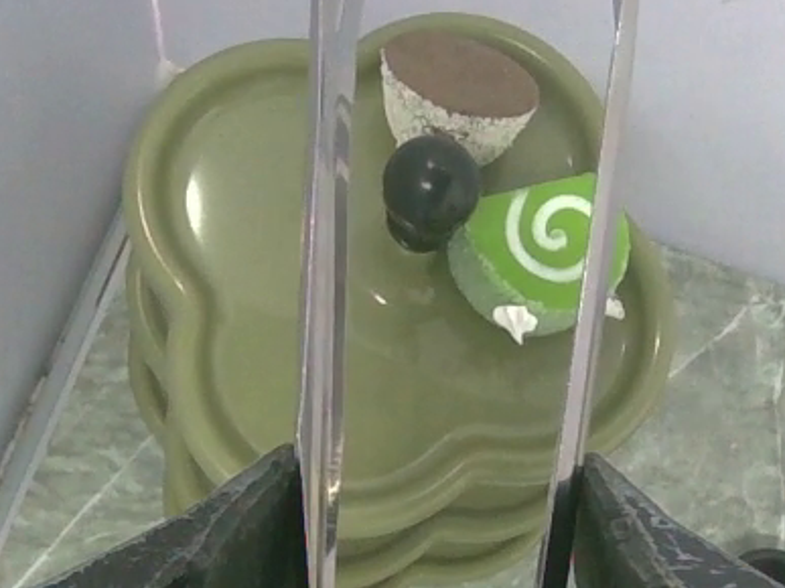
How wide should I open the fingers to get around the green swirl roll at (518,250)? Tell me briefly. Answer: The green swirl roll at (518,250): about 4.6 centimeters.
Report the depth value at the green swirl roll at (518,250). Answer in a sentence. Answer: The camera is 29.4 centimeters from the green swirl roll at (518,250).
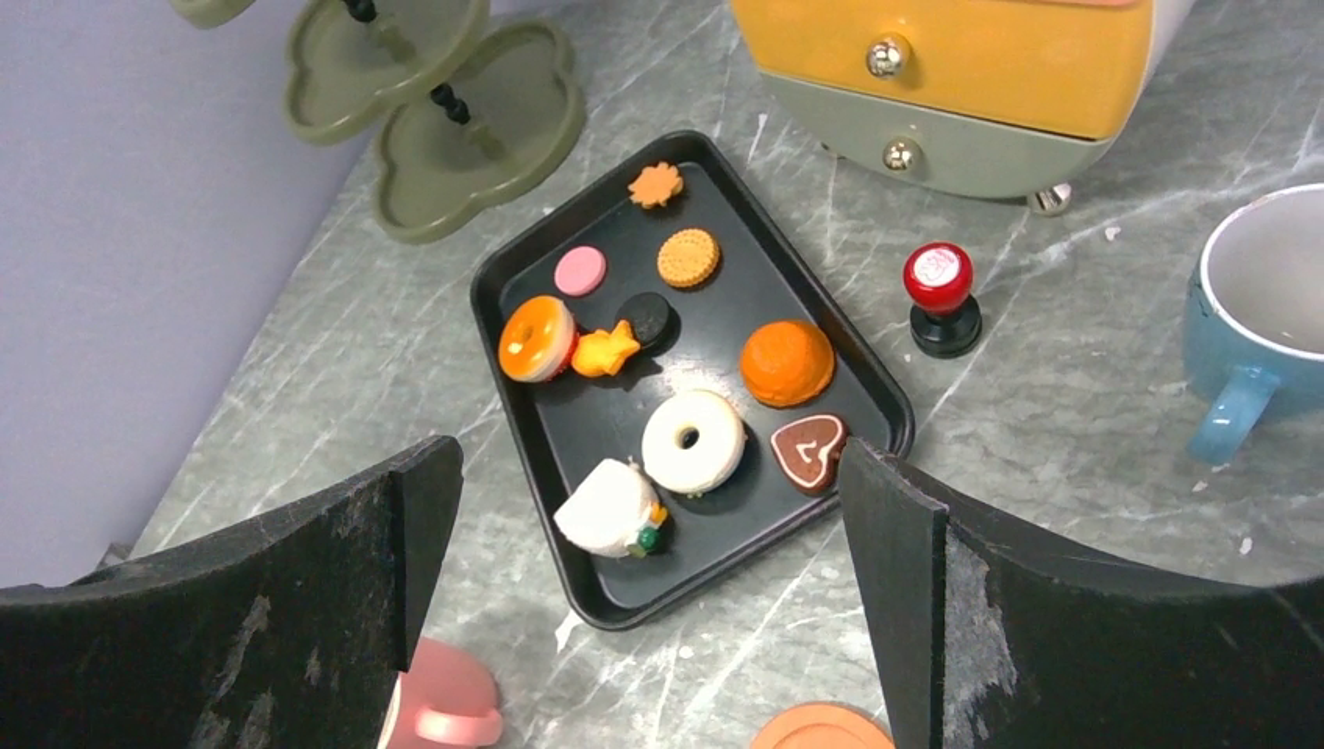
How wide should I open the fingers to get around the orange cookie at (687,256)? Tell me briefly. Answer: The orange cookie at (687,256): about 4.8 centimeters.
Report the depth value at the orange cookie at (687,256). Answer in a sentence. Answer: The camera is 51.5 centimeters from the orange cookie at (687,256).
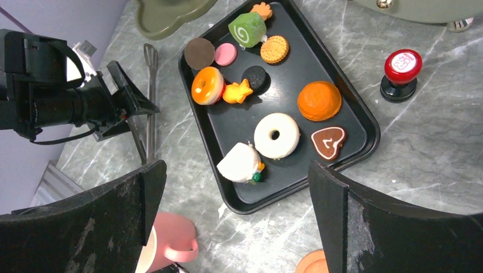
Report the depth value at the olive-green stand at (162,14). Answer in a sentence. Answer: The camera is 57.2 centimeters from the olive-green stand at (162,14).
